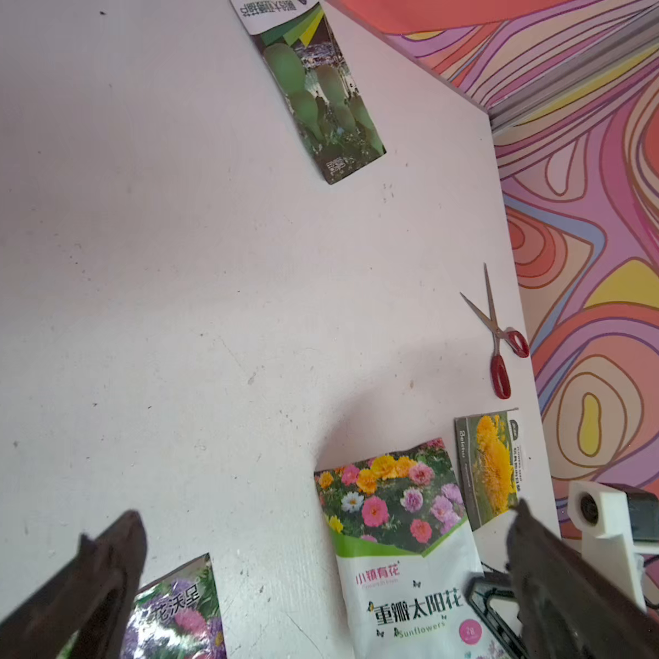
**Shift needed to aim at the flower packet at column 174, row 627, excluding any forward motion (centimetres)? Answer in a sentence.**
Translate 8.3 cm to the left and 14.9 cm down.

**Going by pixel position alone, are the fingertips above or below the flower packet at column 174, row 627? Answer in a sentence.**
In the picture, the fingertips are above the flower packet at column 174, row 627.

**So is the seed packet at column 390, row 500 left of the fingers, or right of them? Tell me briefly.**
Right, that's it.

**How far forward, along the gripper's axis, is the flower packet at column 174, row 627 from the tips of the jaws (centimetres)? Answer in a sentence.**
The flower packet at column 174, row 627 is 5.1 cm ahead.

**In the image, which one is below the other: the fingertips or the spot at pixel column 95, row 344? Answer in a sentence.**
The fingertips appear below the spot at pixel column 95, row 344 in the image.

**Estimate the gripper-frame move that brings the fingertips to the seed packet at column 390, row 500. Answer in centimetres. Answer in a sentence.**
In the gripper's own frame, the offset from the fingertips to the seed packet at column 390, row 500 is 5.3 cm to the right, 14.7 cm down and 12.9 cm forward.

